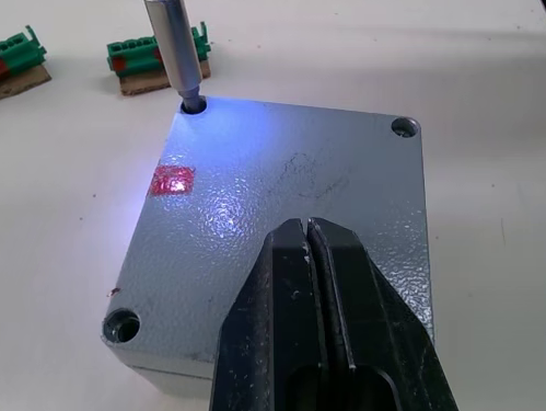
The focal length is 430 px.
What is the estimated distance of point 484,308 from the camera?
158mm

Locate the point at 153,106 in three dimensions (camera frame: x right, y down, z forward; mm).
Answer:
(-57, -47, 205)

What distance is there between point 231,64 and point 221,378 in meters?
0.188

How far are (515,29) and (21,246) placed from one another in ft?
0.900

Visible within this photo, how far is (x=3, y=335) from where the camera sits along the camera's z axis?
14.7cm

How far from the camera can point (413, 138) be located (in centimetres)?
12.4

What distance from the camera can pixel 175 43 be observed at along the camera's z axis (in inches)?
4.36

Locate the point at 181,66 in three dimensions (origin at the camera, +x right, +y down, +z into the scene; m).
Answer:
(-0.025, -0.038, 0.117)

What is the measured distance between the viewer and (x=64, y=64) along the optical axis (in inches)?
8.59

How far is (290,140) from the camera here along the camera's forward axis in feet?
0.412

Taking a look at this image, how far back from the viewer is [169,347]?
93mm

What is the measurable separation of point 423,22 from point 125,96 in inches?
6.67

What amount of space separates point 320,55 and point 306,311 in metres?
0.187

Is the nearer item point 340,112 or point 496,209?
point 340,112

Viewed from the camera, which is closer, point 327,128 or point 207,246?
point 207,246

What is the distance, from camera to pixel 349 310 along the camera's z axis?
0.066 metres

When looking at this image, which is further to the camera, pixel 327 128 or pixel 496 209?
pixel 496 209

